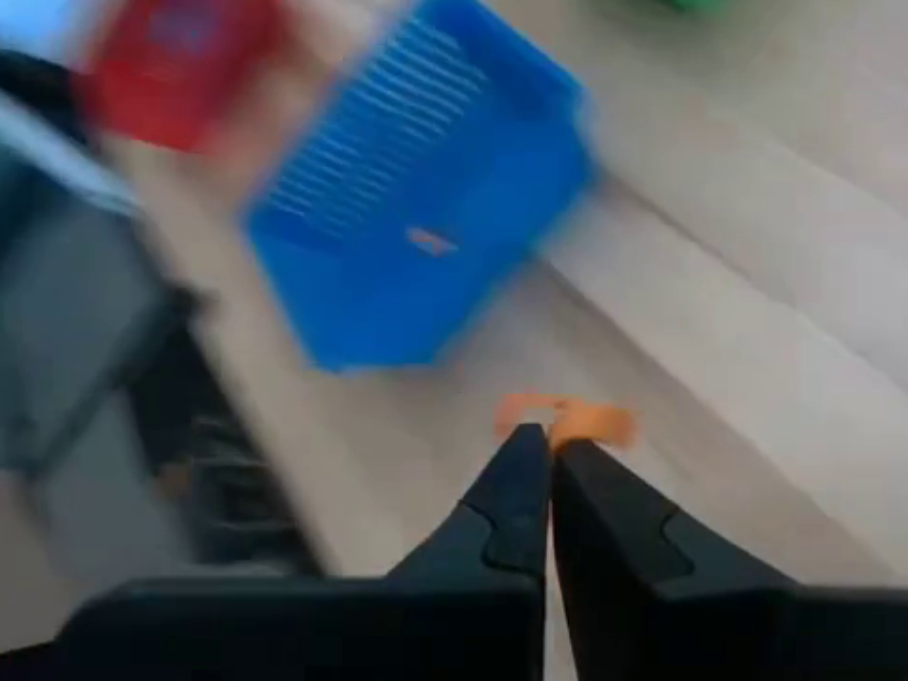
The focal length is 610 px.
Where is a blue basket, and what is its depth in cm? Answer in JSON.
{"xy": [432, 176], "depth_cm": 32.6}
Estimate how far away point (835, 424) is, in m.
0.210
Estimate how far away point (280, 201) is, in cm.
30.6
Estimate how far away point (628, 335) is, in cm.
25.5
